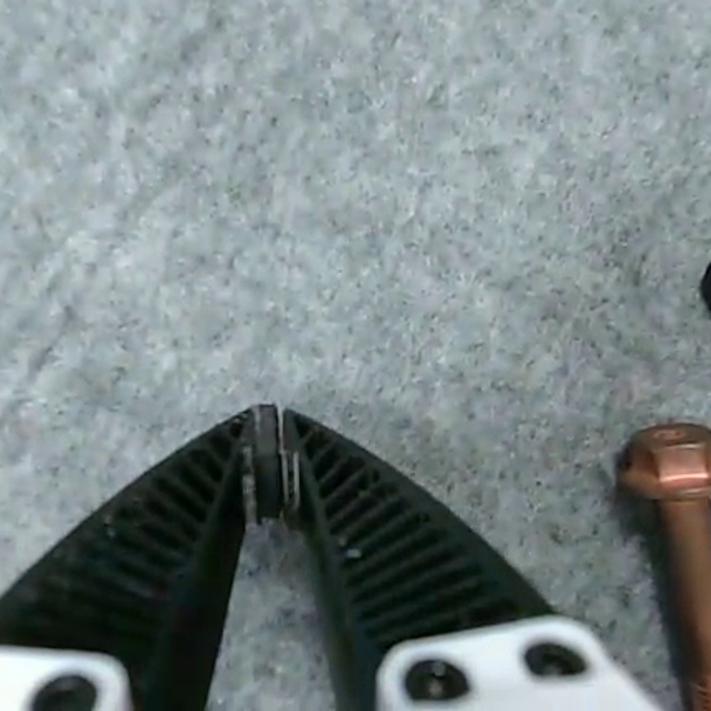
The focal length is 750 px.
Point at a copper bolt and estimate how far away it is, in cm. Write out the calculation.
Location: (677, 467)
Edge pixels: (678, 423), (685, 668)
Span in pixels = √((685 - 678)² + (668 - 423)²) = 245 px
Actual span ≈ 4.5 cm
Depth = focal length · actual span / span in pixels = 750 · 4.5 / 245 = 13.8 cm
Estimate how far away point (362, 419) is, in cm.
13.5
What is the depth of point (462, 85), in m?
0.139
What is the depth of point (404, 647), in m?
0.075
